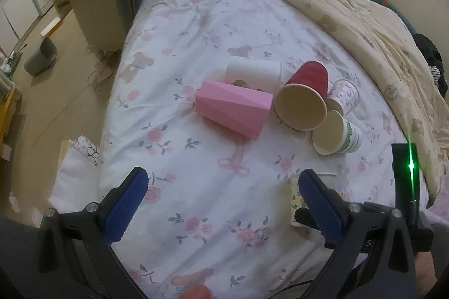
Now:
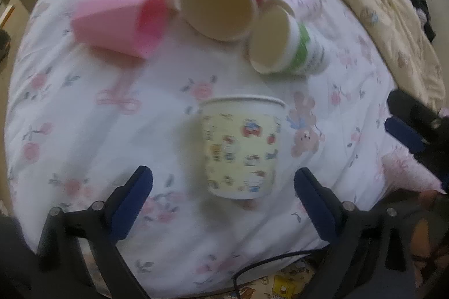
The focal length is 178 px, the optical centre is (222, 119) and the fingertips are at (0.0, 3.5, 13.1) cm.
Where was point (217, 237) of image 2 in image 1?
[288, 257]
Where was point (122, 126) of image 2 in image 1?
[236, 184]
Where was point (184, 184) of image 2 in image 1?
[273, 222]
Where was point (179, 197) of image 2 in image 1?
[270, 231]
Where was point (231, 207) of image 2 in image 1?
[298, 238]
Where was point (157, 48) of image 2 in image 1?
[258, 131]
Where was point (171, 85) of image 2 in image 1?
[268, 159]
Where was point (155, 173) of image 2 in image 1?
[257, 216]
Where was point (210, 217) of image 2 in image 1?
[286, 244]
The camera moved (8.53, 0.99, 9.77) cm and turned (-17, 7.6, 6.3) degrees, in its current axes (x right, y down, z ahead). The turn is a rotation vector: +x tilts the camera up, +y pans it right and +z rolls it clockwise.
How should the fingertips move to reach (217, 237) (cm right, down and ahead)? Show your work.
Match in image 1: (288, 257)
Lens distortion: too large to triangulate
Estimated depth ≈ 13.8 cm
Right of the camera ≈ -0.5 cm
Down from the camera ≈ 11.0 cm
Offset = (right, down, depth) - fingertips = (-0.5, 11.0, 13.8) - (0.0, 3.5, 13.1) = (-0.5, 7.5, 0.7) cm
Between the fingers? no
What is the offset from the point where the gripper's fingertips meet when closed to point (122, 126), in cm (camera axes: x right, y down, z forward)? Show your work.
Match in image 1: (236, 184)
Lens distortion: too large to triangulate
Estimated depth ≈ 14.3 cm
Right of the camera ≈ -9.1 cm
Down from the camera ≈ 0.7 cm
Offset = (right, down, depth) - fingertips = (-9.1, 0.7, 14.3) - (0.0, 3.5, 13.1) = (-9.1, -2.8, 1.2) cm
Between the fingers? no
